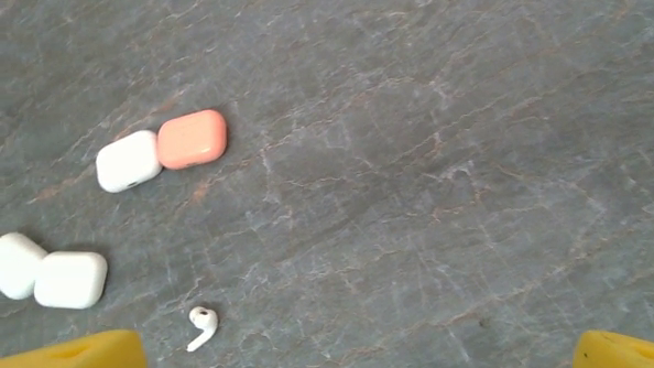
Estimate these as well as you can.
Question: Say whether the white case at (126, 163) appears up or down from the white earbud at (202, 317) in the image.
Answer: up

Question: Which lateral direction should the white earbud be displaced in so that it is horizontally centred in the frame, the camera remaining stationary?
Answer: right

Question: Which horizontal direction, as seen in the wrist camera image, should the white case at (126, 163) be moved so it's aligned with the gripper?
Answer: right

